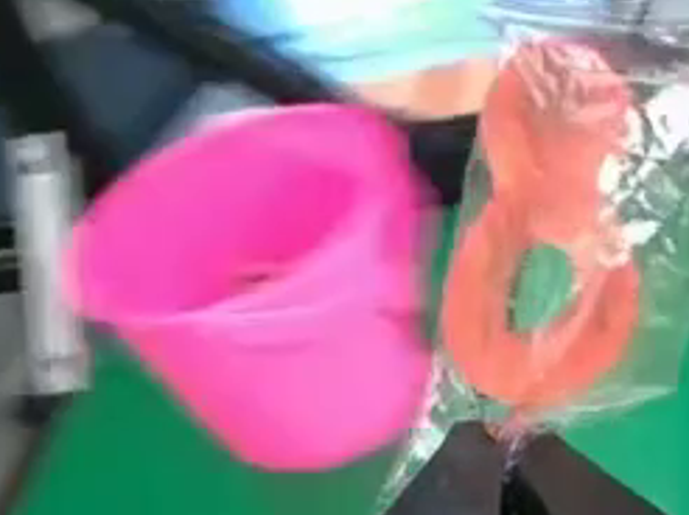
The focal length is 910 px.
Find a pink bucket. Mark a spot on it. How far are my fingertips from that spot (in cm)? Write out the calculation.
Where the fingertips would meet: at (514, 461), depth ~ 10.9 cm
Pink bucket: at (250, 247), depth ~ 45.4 cm
Forward = object depth - fingertip depth = 45.4 - 10.9 = 34.5 cm
Right of the fingertips ~ -9.9 cm
Down from the fingertips ~ -4.8 cm
Total distance = sqrt(forward**2 + right**2 + down**2) = sqrt(34.5**2 + (-9.9)**2 + (-4.8)**2) = 36.2 cm
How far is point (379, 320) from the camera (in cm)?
37.5
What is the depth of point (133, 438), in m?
0.48
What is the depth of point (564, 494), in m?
0.09
